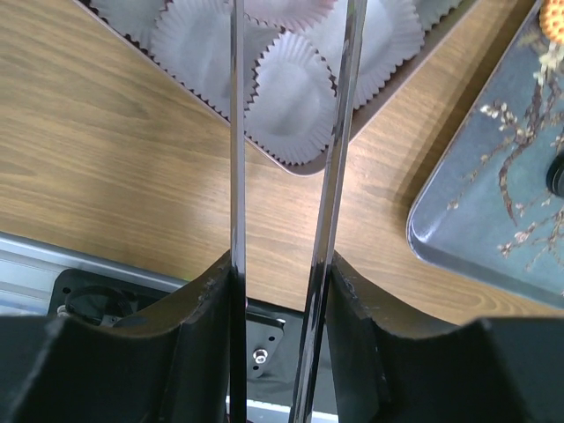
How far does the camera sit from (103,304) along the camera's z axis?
0.293 meters

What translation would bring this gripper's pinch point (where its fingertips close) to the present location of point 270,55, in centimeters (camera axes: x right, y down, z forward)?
(-0.7, -11.2, 5.5)

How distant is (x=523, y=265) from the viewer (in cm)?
34.1

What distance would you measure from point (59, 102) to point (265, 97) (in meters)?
0.137

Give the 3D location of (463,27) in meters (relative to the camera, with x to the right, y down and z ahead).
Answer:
(0.128, -0.133, 0.243)

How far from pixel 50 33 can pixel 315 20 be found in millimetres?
162

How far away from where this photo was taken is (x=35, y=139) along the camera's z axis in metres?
0.234

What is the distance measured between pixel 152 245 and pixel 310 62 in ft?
0.608

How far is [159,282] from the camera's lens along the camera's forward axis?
294mm

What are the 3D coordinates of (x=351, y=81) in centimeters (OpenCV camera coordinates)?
(2.2, -4.3, 11.2)

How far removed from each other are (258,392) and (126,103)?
1.003ft

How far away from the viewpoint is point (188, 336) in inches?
2.82

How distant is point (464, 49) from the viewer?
0.249 m

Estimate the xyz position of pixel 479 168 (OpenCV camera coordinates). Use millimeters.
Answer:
(164, -38, 287)

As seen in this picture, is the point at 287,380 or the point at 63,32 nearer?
the point at 63,32

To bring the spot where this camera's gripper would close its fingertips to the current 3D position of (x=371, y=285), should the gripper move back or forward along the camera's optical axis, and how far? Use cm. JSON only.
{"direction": "back", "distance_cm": 5.0}

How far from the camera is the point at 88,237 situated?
0.269 m

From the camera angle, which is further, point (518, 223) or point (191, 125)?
point (518, 223)

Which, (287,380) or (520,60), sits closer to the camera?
(520,60)

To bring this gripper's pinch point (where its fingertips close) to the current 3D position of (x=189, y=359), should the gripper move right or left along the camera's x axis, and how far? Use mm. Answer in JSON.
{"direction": "left", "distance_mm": 18}

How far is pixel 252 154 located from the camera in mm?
261

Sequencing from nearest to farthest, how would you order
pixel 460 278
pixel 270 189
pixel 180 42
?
pixel 180 42 < pixel 270 189 < pixel 460 278

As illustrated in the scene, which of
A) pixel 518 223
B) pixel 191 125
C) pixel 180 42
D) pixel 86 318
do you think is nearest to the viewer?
pixel 180 42

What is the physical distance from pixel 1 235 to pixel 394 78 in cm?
30.3

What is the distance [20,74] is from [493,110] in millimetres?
335

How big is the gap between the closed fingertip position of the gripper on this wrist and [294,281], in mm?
172

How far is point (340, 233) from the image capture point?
301mm
